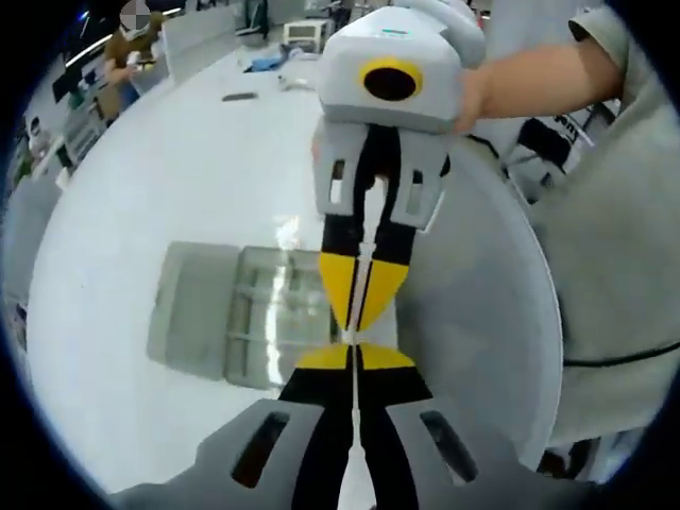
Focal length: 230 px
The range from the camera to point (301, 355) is 24 cm.
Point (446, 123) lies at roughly 10 cm from the camera.
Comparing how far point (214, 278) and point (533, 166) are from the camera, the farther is point (533, 166).
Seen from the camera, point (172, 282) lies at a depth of 23 cm.
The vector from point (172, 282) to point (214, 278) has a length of 7 cm.
